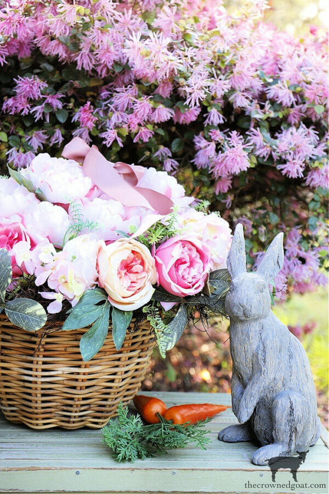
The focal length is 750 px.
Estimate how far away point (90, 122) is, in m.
1.248
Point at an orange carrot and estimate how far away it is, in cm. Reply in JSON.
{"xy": [192, 412], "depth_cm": 117.2}
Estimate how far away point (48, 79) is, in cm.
126.9
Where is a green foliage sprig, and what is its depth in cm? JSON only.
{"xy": [149, 437], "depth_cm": 103.8}
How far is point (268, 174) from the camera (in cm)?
138.1
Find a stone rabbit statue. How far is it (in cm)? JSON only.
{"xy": [266, 364], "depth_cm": 103.1}
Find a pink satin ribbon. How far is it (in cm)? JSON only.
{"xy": [115, 178], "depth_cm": 111.5}
